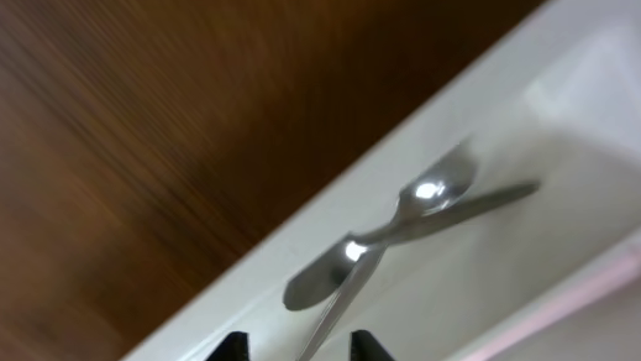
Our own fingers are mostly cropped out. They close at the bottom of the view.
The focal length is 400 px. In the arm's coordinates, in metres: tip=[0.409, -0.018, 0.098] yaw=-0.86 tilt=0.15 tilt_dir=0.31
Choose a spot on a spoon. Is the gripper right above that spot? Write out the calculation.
Spoon: pixel (437, 189)
Spot straight below the gripper: (291, 255)
Gap right in the picture ≈ 0.071 m
Gap up in the picture ≈ 0.012 m
Picture right, in the arm's axes = (cos(yaw), sin(yaw)) = (cos(-0.86), sin(-0.86)) = (0.652, -0.758)
Picture up, in the arm's axes = (-sin(yaw), cos(yaw)) = (0.758, 0.652)
Move = gap right × picture right + gap up × picture up = 0.071 × (0.652, -0.758) + 0.012 × (0.758, 0.652) = (0.055, -0.046) m
Goal = tip + move = (0.409, -0.018) + (0.055, -0.046) = (0.464, -0.064) m
Distance to move = √(0.055² + (-0.046)²) = 0.072 m
Lined up (within 0.02 m)? 0.072 ≥ 0.02, so no
